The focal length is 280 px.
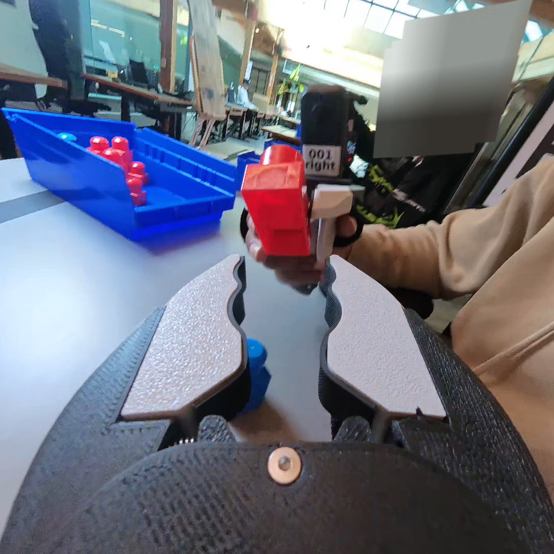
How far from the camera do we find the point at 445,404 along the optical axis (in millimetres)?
63

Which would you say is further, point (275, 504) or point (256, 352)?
point (256, 352)

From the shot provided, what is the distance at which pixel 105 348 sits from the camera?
24.0 centimetres

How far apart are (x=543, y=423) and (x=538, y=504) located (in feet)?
0.747

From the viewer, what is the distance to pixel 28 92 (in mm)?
1618

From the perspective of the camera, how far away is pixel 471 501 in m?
0.045

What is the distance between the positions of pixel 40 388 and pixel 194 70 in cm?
105.2

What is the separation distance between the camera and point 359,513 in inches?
1.72

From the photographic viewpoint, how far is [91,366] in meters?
0.223

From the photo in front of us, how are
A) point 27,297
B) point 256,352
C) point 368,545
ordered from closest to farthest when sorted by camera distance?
point 368,545 → point 256,352 → point 27,297

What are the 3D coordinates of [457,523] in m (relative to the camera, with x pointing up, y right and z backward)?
(-0.039, 0.029, -0.042)

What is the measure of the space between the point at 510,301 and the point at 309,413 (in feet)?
0.757

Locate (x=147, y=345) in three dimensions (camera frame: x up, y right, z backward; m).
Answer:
(-0.019, -0.037, -0.080)

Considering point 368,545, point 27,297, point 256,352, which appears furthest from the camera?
point 27,297

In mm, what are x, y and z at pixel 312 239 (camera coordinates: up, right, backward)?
(32, 31, -231)

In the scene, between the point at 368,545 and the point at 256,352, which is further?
the point at 256,352

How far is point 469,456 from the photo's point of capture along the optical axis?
0.176 feet

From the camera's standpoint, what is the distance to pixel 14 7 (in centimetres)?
394.3

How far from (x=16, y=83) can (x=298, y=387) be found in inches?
88.96

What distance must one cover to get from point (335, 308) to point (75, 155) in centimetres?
43.6

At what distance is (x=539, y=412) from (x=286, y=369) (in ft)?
0.665

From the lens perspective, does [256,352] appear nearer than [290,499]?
No

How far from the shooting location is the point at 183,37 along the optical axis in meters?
5.018
